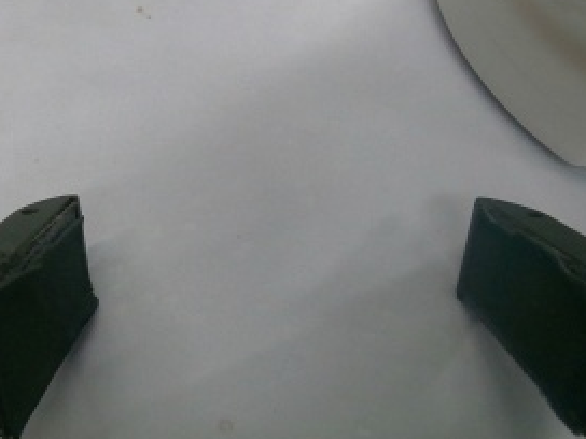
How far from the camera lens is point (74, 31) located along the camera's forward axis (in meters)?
0.129

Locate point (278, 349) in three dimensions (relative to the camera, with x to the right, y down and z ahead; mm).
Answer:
(-3, 28, 99)

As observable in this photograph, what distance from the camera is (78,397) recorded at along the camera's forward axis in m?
0.089

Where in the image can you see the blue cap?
(580, 69)

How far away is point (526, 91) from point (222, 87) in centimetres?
8.2

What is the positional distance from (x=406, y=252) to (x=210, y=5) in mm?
91

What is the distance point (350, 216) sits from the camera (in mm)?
113

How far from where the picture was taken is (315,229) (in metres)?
0.111

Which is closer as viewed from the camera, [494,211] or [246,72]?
[494,211]

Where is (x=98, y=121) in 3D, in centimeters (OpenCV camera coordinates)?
(-5.0, -2.5, 11.7)

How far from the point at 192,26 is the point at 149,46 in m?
0.014

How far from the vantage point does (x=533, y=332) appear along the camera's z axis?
0.250 feet

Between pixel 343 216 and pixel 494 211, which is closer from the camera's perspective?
pixel 494 211

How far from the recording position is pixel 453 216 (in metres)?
0.116

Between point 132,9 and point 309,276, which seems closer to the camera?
point 309,276

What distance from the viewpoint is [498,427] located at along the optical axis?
0.320 ft

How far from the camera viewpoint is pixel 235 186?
11.3 cm
